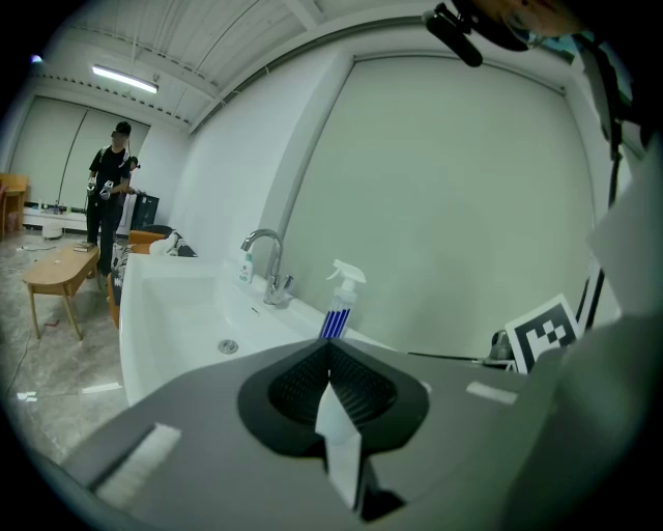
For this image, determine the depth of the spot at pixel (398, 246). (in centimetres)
Depth: 58.3 centimetres.
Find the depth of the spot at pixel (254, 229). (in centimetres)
The spot at pixel (254, 229) sits about 71.0 centimetres away.
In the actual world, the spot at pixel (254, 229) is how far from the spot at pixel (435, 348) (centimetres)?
About 95.2 centimetres.
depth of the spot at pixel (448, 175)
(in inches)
The camera is 19.4 inches from the spot at pixel (448, 175).
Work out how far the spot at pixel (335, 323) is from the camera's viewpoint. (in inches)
15.0 inches, roughly.
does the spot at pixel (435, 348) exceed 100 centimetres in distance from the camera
no
